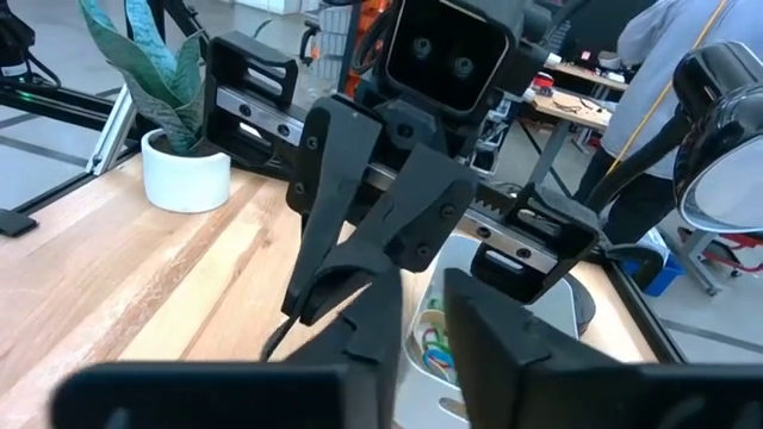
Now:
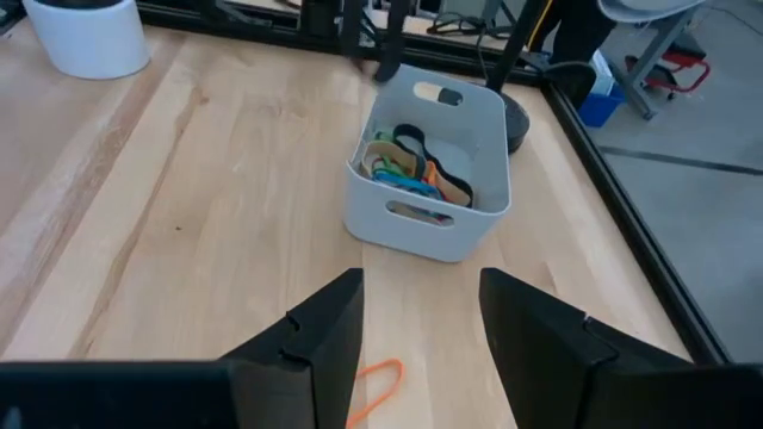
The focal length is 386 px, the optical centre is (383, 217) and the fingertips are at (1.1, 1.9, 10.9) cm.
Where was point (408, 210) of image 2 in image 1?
[461, 408]
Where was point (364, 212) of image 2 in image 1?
[416, 407]
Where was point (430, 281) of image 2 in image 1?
out of view
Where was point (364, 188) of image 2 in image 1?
[421, 382]
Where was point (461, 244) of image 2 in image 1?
out of view
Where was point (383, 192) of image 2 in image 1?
[438, 387]
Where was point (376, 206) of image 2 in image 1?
[429, 402]
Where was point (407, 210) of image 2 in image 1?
[460, 408]
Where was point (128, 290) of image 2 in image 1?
out of view
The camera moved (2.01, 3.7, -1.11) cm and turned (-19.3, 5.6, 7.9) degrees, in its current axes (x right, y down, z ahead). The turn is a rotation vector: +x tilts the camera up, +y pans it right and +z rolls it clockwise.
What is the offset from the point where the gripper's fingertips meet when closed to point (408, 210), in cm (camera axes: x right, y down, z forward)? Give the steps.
Match in image 1: (461, 408)
Lens distortion: small
Without the rotation = (461, 408) rotated by (19.3, -5.6, -7.9) degrees = (431, 255)
Shift in y = 255 − 210 = 45 px
Pixels from centre = 255 − 217 = 38 px
Depth = (focal length × move down − pixels from centre × move ahead) ÷ shift = (386 × 3.7 − 38 × (-1.11)) ÷ 45 = (1428.2 − (-42.18)) ÷ 45 = 1470.38 ÷ 45 = 32.7 cm
Right of the camera = (x − centre x) × depth ÷ focal length = (408 − 383) × 32.7 ÷ 386 = 2.1 cm
Down from the camera = (y − centre y) × depth ÷ focal length = (210 − 217) × 32.7 ÷ 386 = -0.6 cm
Offset = (right, down, depth) − fingertips = (2.1, -0.6, 32.7) − (1.1, 1.9, 10.9) = (1.0, -2.5, 21.8) cm
If I closed now, would that point be between the fingertips? no
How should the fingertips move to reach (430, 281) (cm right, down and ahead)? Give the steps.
Match in image 1: out of view, so can't triangulate
Depth by eye ≈ 34.3 cm
Right of the camera = (x − centre x) × depth ÷ focal length = (430 − 383) × 34.3 ÷ 386 = 4.2 cm
Down from the camera = (y − centre y) × depth ÷ focal length = (281 − 217) × 34.3 ÷ 386 = 5.7 cm
Offset = (right, down, depth) − fingertips = (4.2, 5.7, 34.3) − (1.1, 1.9, 10.9) = (3.1, 3.8, 23.4) cm
If I closed now, would that point be between the fingertips? no
